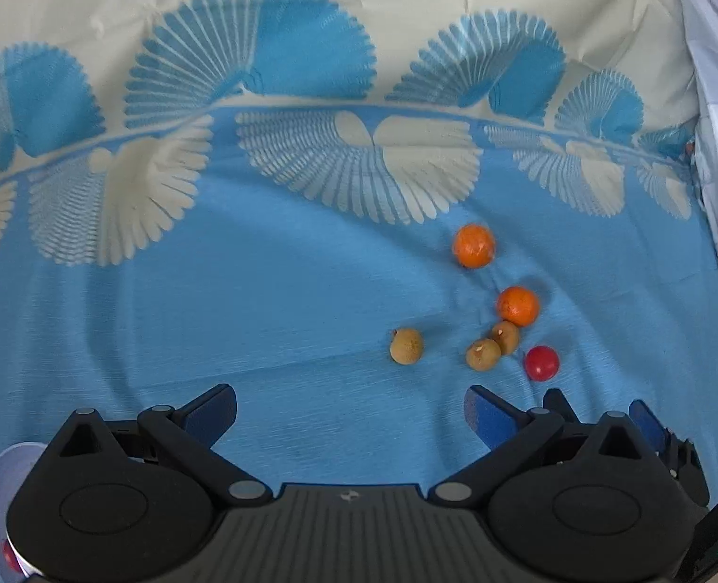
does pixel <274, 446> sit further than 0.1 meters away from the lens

Yes

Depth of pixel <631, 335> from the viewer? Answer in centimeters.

29.8 centimeters, roughly.

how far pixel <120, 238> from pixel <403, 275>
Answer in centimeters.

Best guess: 24.8 centimeters.

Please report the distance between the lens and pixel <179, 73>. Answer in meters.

0.265 meters or so.

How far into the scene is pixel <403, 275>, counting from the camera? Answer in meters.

It's about 0.281 meters away.

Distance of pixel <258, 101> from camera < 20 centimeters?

No

